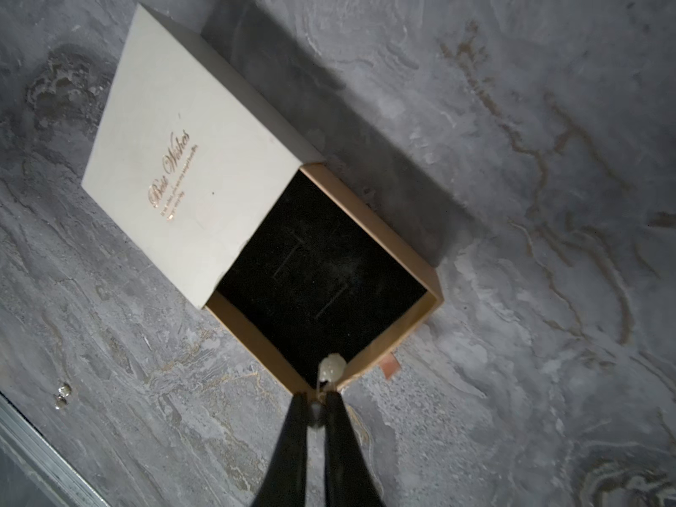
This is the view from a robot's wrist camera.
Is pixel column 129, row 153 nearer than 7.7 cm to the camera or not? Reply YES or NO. NO
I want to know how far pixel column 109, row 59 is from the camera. Its depth is about 15.4 cm.
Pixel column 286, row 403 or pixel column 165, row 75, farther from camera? Looks like pixel column 286, row 403.
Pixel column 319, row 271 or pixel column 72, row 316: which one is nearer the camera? I'd say pixel column 319, row 271.
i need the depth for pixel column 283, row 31 Its depth is about 12.9 cm.
